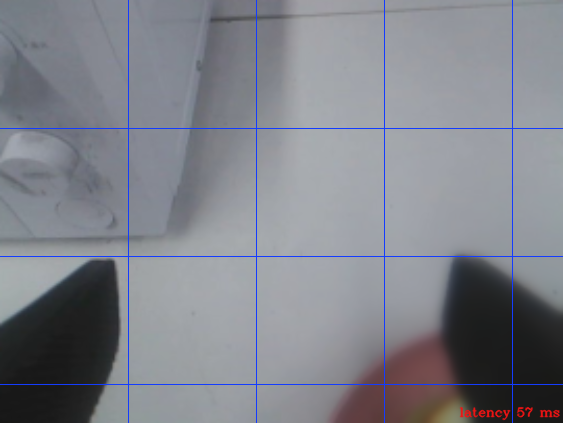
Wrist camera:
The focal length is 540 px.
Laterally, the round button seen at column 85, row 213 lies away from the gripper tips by 12 centimeters to the left.
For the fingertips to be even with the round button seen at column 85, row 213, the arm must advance 22 centimeters.
